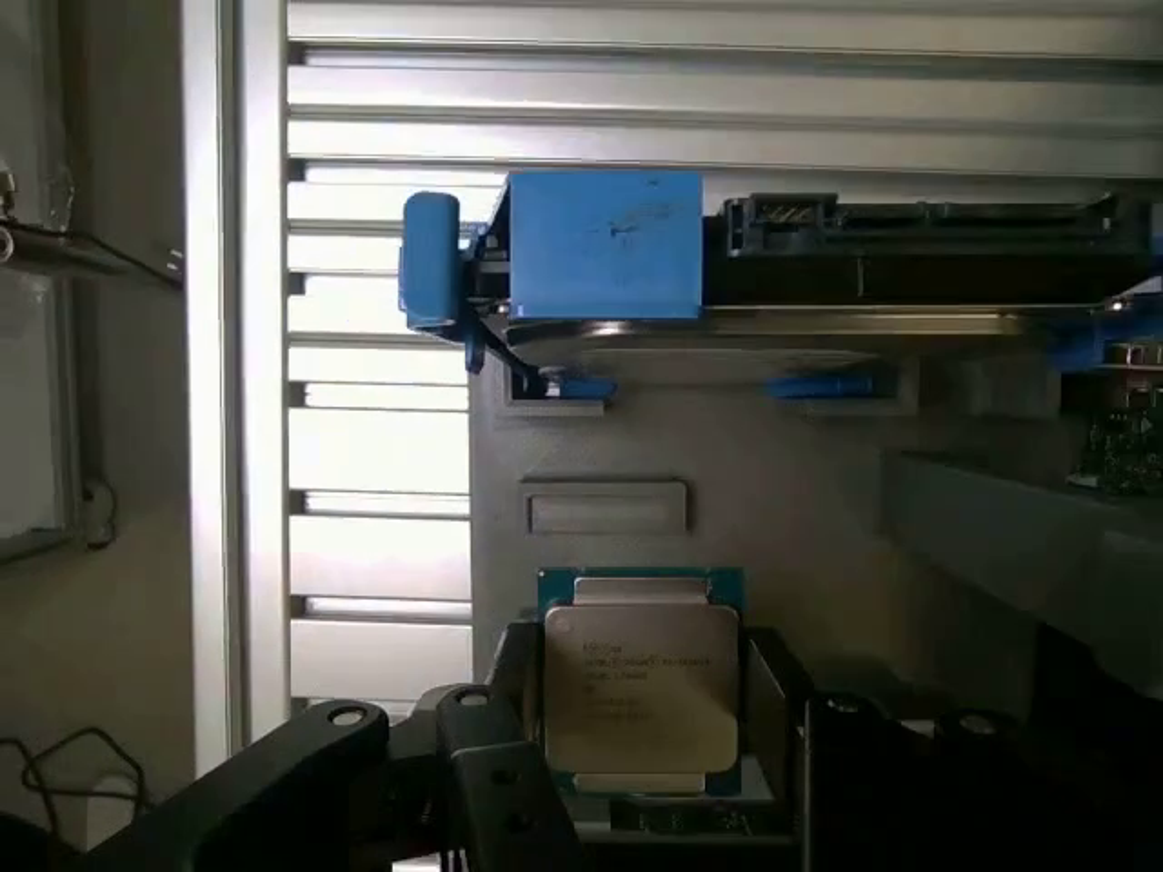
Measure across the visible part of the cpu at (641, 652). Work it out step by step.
Actual size ≈ 4.4 cm
Opposite edges: (641, 571), (641, 791)
Size in pixels = 791 − 571 = 220 px
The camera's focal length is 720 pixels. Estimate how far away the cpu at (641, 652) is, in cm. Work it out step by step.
Distance from the camera = focal length × actual size / size in pixels = 720 × 4.4 / 220 = 14.4 cm
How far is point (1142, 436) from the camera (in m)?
0.20
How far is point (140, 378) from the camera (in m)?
1.08
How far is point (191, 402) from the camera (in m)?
0.26
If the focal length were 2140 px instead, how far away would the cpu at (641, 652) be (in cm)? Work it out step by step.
Distance from the camera = focal length × actual size / size in pixels = 2140 × 4.4 / 220 = 42.8 cm
